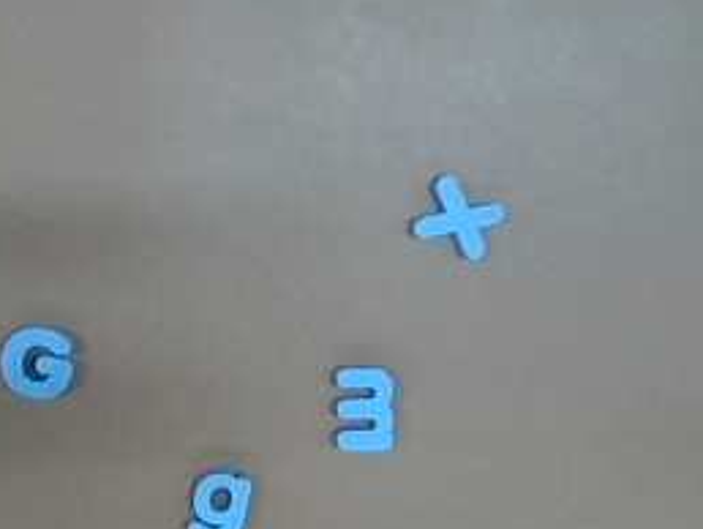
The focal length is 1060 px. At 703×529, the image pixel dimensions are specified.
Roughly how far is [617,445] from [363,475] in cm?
11.1

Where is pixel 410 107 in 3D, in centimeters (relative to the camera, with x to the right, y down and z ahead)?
(2.3, -6.7, 45.5)

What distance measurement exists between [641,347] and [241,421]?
0.579ft

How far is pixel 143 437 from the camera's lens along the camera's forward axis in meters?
0.46

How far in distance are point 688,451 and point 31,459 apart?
0.948ft

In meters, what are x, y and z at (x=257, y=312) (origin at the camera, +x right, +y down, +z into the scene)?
(-0.042, 0.021, 0.460)

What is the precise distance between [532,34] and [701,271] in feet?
0.41

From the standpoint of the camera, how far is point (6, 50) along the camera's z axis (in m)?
0.43

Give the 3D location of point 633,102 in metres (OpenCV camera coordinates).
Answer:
(0.117, -0.069, 0.466)

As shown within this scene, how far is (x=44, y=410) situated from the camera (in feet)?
1.49

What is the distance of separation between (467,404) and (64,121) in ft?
0.70

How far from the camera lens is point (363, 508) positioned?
47.6 centimetres

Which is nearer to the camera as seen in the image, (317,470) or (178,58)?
(178,58)

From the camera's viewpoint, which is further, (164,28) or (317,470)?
(317,470)

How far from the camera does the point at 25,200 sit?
1.447ft

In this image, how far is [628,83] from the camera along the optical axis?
0.47m

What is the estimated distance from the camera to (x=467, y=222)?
18.05 inches

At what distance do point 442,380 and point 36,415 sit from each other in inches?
7.05

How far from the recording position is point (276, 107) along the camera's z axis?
449 mm

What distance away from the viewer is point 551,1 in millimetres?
456
